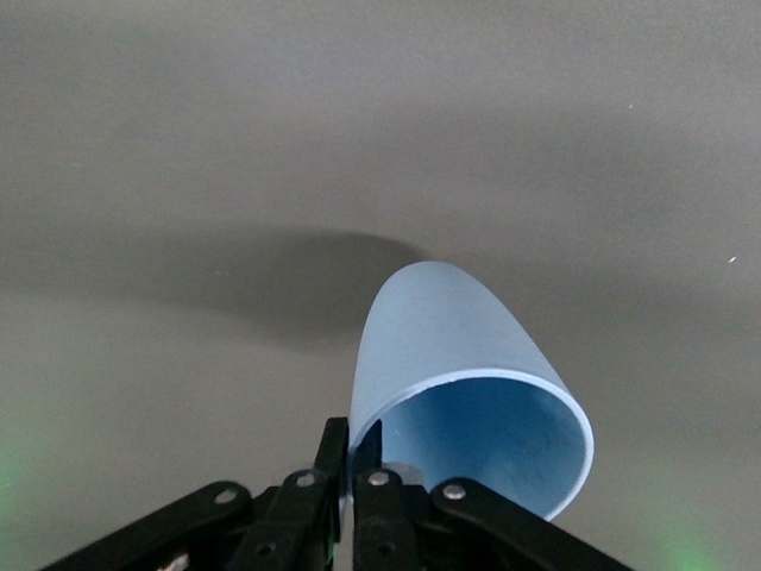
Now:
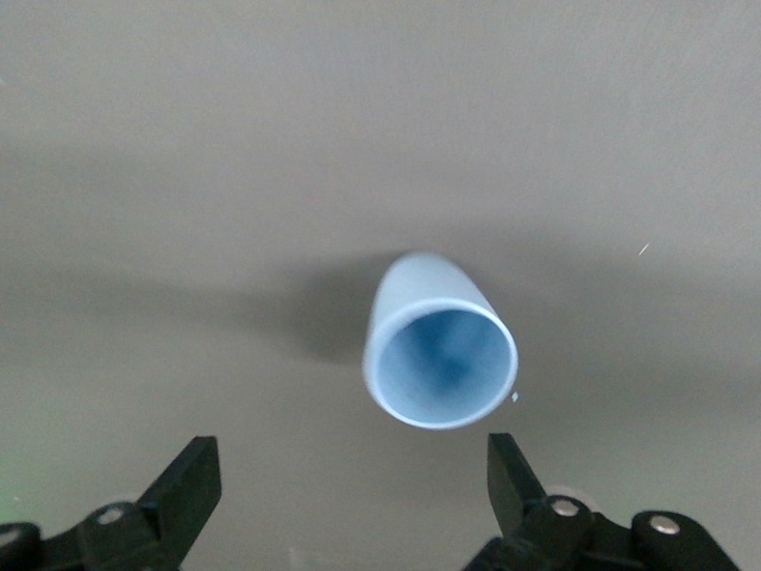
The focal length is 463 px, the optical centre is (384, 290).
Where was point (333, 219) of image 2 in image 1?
[326, 207]
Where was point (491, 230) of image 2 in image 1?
[535, 223]
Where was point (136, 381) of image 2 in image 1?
[106, 381]
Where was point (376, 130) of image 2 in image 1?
[382, 87]
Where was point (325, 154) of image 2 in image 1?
[312, 120]
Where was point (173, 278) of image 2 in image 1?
[131, 274]
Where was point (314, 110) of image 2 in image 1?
[294, 58]
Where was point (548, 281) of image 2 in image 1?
[603, 287]
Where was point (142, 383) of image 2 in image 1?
[113, 384]
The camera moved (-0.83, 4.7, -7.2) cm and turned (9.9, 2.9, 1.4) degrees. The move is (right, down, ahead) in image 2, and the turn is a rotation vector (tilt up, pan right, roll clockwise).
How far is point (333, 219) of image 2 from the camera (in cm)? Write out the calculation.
Match in image 1: (326, 207)
Lens distortion: small
With the camera's turn undone = (326, 207) rotated by (-9.9, -2.9, -1.4) degrees = (302, 289)
Parallax in y = 289 - 219 = 70 px
Pixels from centre = 289 - 290 = -1 px
Depth = (focal length * move down - pixels from centre * move ahead) / parallax = (463 * 4.7 - (-1) * (-7.2)) / 70 = (2176.1 - 7.2) / 70 = 2168.9 / 70 = 31.0 cm
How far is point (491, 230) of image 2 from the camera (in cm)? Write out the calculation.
Match in image 1: (535, 223)
Lens distortion: small
With the camera's turn undone = (535, 223) rotated by (-9.9, -2.9, -1.4) degrees = (507, 301)
Parallax in y = 301 - 230 = 71 px
Pixels from centre = 301 - 290 = 11 px
Depth = (focal length * move down - pixels from centre * move ahead) / parallax = (463 * 4.7 - 11 * (-7.2)) / 71 = (2176.1 - (-79.2)) / 71 = 2255.3 / 71 = 31.8 cm
